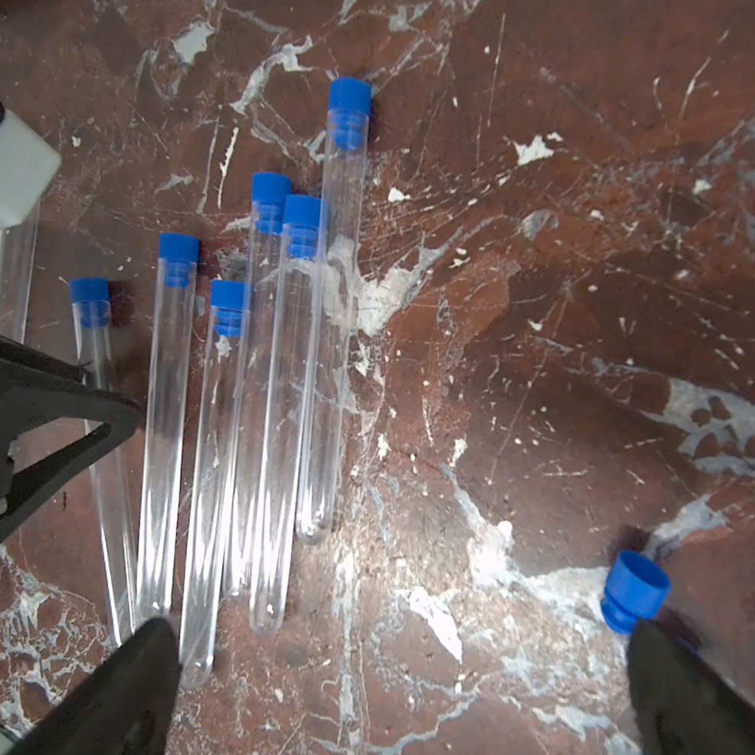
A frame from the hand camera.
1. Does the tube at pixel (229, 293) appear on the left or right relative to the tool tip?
left
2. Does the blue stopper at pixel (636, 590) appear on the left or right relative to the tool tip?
right
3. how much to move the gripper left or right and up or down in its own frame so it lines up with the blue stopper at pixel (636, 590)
right by 6.8 centimeters / down by 3.8 centimeters
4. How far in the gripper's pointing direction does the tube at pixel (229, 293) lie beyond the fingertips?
about 12.6 centimeters
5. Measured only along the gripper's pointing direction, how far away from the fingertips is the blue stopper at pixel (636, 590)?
about 4.2 centimeters
